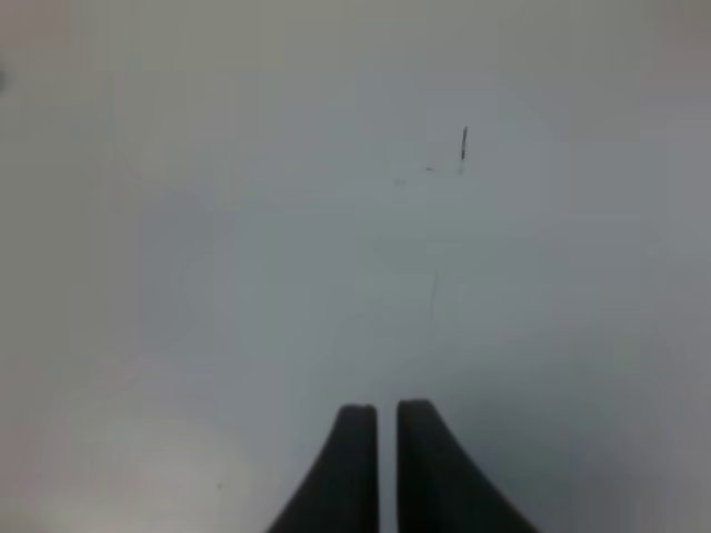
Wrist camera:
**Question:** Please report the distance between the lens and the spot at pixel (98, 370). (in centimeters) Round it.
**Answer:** about 32 centimeters

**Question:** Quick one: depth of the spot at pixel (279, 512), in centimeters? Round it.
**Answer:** about 30 centimeters

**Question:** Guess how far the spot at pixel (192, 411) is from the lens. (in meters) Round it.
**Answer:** about 0.31 meters

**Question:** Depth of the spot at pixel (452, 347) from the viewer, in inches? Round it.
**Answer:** about 13 inches

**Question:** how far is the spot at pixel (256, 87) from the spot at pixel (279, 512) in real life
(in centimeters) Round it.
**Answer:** about 22 centimeters

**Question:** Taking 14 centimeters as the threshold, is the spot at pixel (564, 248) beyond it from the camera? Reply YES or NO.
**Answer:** YES

